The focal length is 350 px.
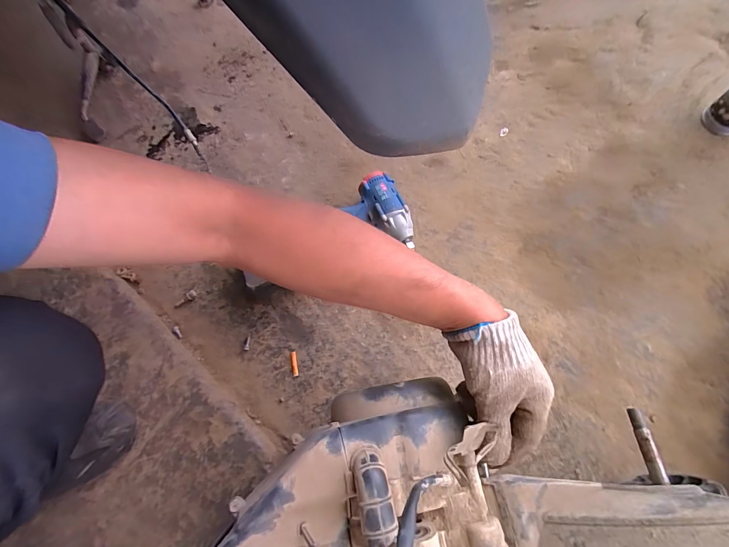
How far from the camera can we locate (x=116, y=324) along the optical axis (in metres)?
0.57

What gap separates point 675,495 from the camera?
263mm

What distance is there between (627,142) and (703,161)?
12.9 centimetres

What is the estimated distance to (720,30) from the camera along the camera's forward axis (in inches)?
28.32

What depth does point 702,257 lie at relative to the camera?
1.848 ft

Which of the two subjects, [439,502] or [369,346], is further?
[369,346]

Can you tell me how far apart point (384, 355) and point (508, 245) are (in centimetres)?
28.0

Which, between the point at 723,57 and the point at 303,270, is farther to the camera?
the point at 723,57

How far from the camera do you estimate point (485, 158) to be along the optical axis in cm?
64.9

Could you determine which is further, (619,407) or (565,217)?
(565,217)

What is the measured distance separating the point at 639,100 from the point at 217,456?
0.97 meters

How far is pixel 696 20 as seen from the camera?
735 mm

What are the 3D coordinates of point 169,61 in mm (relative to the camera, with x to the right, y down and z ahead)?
(-449, -487, 795)

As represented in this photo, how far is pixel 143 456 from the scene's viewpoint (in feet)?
1.65

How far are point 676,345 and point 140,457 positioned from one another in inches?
31.87

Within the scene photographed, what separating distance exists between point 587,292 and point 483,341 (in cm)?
35.2

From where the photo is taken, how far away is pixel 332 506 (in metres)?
0.31

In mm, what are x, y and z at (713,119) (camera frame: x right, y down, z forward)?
(633, -279, 629)

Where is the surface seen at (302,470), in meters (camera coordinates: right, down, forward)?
(-0.055, 0.174, 0.306)

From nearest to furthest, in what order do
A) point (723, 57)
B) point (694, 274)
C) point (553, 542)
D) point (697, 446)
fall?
point (553, 542)
point (697, 446)
point (694, 274)
point (723, 57)

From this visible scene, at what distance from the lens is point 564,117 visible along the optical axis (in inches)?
26.36

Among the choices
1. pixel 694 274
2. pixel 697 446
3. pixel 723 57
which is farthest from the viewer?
pixel 723 57

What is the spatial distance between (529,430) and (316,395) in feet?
1.05
